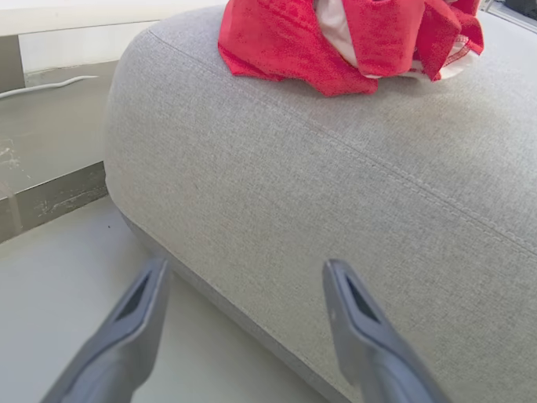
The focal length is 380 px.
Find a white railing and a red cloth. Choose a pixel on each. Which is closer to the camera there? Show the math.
White railing: pixel (50, 12), depth ≈ 55.7 cm
Red cloth: pixel (406, 26), depth ≈ 25.7 cm
Depths: 25.7 < 55.7
Closer to the camera: red cloth
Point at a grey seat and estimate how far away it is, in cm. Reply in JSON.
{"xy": [448, 183], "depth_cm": 28.4}
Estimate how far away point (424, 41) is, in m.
0.305
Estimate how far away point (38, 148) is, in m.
0.605
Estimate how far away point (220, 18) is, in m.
0.382
